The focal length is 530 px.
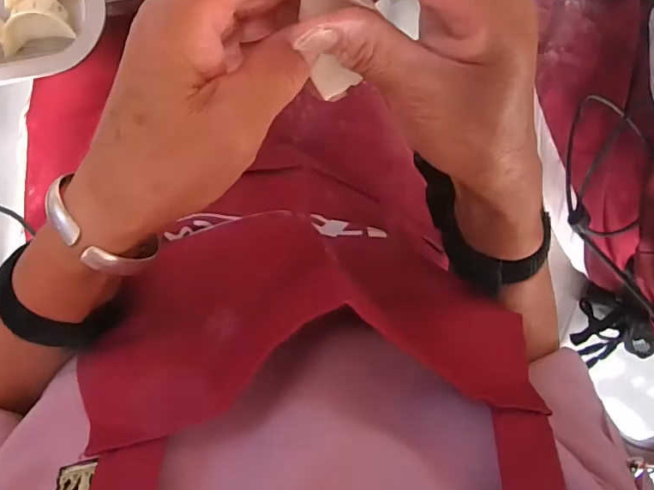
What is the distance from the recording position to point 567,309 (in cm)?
63.1

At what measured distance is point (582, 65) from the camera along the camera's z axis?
512mm

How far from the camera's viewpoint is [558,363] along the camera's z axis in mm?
305

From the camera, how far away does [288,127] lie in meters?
0.419

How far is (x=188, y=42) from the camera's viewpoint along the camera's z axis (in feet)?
0.512

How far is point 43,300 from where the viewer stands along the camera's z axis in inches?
8.11

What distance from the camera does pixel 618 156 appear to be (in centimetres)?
48.3

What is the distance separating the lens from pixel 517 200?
0.222 meters

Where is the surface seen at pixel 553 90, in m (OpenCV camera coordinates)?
(0.262, -0.156, 0.539)

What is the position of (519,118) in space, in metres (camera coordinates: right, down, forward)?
(0.076, -0.045, 0.191)

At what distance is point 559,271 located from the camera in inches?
24.79
